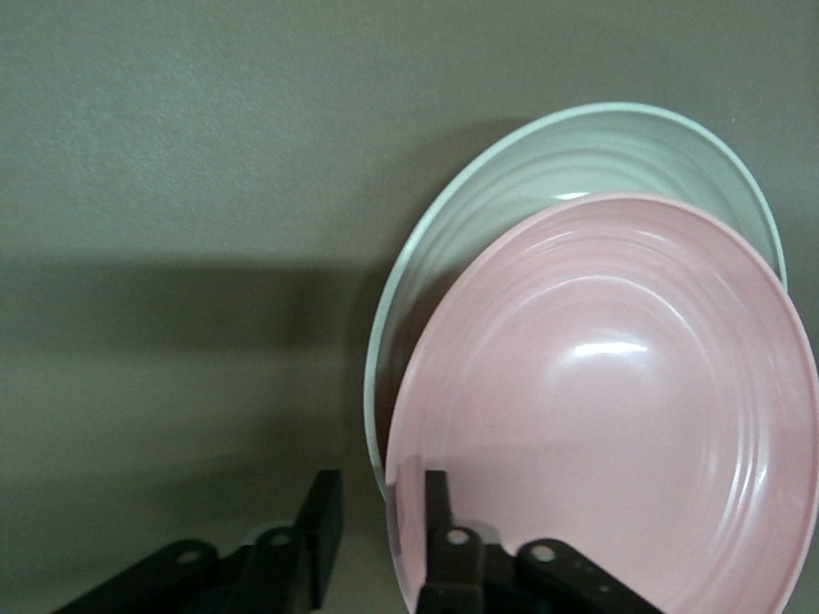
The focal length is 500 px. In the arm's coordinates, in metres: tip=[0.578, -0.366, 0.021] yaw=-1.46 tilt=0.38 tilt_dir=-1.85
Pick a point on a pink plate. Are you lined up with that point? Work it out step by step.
Pink plate: at (609, 384)
Where the gripper would land: (382, 500)
Gap right in the image: about 0.089 m
Gap up in the image: about 0.028 m
Image right, in the arm's axes = (cos(yaw), sin(yaw)) = (cos(-1.46), sin(-1.46)) = (0.111, -0.994)
Image up, in the arm's axes = (-sin(yaw), cos(yaw)) = (0.994, 0.111)
Move = gap right * image right + gap up * image up = 0.089 * (0.111, -0.994) + 0.028 * (0.994, 0.111) = (0.038, -0.085) m
Target = tip + move = (0.578, -0.366) + (0.038, -0.085) = (0.616, -0.451) m
Length of the move = sqrt(0.038^2 + (-0.085)^2) = 0.093 m
Lined up (within 0.02 m)? 0.093 >= 0.02, so no
